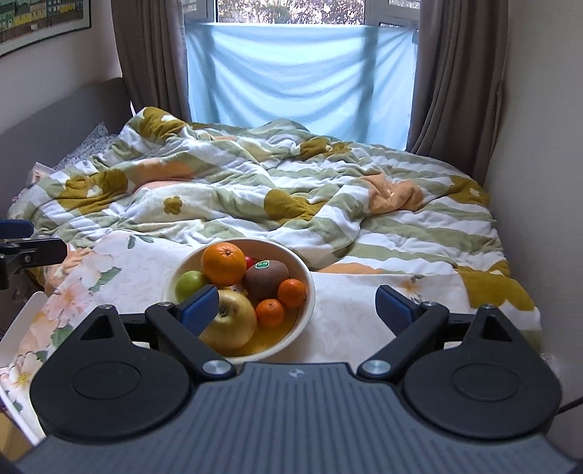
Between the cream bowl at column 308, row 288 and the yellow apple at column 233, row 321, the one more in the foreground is the yellow apple.
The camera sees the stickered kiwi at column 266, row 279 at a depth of 13 inches.
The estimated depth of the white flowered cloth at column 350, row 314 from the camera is 13 inches.
